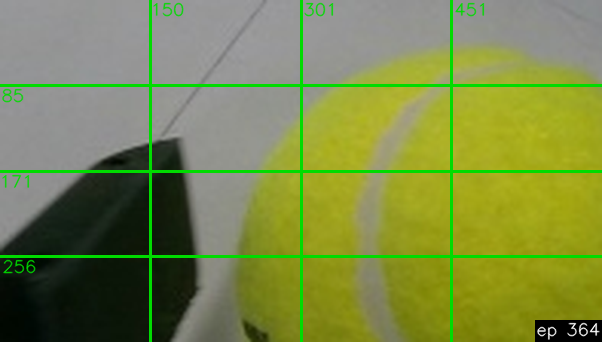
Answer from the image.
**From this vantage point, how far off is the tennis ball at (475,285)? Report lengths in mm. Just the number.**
60

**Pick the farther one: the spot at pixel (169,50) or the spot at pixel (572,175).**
spot at pixel (169,50)

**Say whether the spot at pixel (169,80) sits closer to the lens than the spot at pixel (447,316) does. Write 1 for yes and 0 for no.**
0

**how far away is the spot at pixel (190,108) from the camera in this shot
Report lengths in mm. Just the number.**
144

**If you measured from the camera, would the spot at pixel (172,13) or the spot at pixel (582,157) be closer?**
spot at pixel (582,157)

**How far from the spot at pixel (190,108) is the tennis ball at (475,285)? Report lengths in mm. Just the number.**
96

